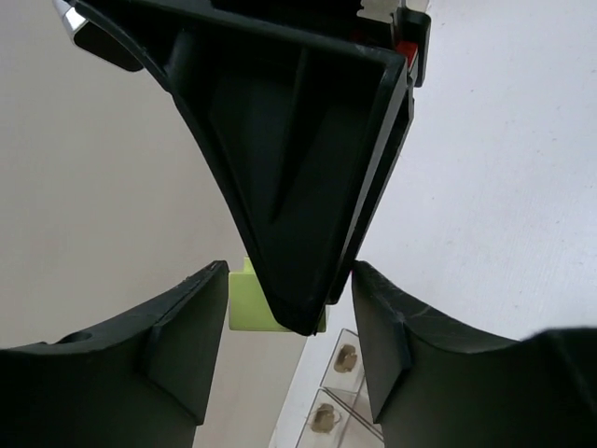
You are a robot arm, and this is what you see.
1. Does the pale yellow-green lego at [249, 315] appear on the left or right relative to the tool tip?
left
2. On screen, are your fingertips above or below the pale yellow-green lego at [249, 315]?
above
